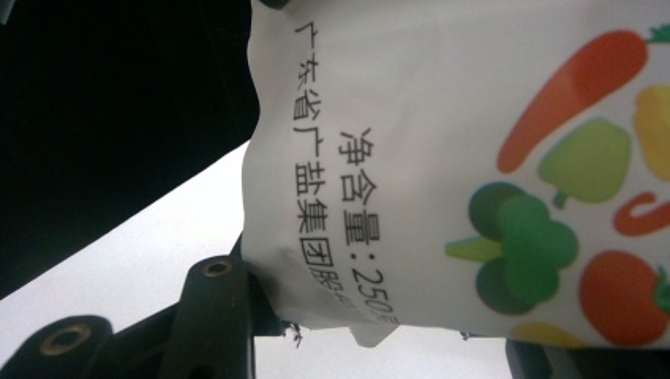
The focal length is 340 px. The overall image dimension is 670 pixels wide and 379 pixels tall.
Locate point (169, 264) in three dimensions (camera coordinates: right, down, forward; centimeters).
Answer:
(-15.2, 7.0, 31.6)

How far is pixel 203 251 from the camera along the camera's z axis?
1.069ft

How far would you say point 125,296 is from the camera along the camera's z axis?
0.287 metres

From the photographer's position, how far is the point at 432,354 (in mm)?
196

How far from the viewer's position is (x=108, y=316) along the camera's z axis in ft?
0.880

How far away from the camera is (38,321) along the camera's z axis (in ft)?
0.911

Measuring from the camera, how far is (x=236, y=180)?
0.457 m

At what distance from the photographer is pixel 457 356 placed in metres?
0.193

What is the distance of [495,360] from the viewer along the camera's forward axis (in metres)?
0.188

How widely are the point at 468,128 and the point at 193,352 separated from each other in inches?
2.23

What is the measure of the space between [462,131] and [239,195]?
1.284 ft

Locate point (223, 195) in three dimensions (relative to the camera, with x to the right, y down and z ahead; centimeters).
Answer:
(-13.8, 0.7, 42.8)

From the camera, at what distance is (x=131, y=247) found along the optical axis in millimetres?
353

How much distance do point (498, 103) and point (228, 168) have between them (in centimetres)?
48.5

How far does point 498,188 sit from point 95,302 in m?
0.337

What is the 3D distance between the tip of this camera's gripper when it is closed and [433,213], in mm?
56

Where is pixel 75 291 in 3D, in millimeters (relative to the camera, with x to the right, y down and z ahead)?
(-231, 91, 303)

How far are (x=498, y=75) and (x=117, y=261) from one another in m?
0.379

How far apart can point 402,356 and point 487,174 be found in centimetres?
17.7

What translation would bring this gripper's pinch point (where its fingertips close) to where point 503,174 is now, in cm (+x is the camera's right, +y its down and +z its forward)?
(1.7, -0.9, -6.0)
